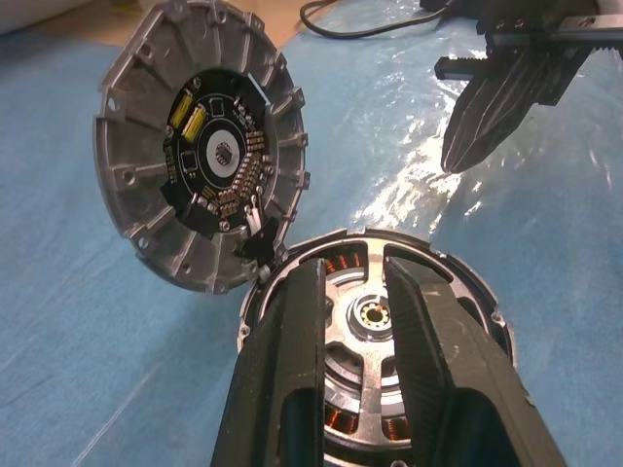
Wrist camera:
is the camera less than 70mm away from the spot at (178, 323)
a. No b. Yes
a
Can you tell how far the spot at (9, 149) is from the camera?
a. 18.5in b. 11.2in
b
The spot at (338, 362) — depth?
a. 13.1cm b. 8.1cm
a
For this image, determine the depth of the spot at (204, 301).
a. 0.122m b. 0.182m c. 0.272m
b
